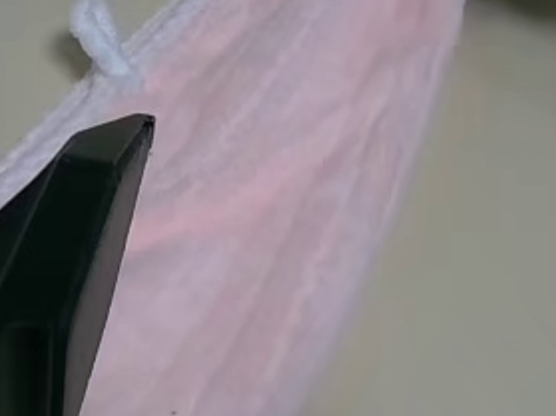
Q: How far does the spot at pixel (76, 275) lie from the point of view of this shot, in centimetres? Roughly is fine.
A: Its depth is about 9 centimetres.
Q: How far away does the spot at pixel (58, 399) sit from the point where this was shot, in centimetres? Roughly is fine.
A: Roughly 8 centimetres.
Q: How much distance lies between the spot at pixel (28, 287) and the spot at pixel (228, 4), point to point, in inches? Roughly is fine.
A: 10 inches or so.
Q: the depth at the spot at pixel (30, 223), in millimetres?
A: It's 92 millimetres away.
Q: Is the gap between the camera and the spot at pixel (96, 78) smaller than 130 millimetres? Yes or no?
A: No.
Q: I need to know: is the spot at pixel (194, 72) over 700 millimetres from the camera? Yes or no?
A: No.
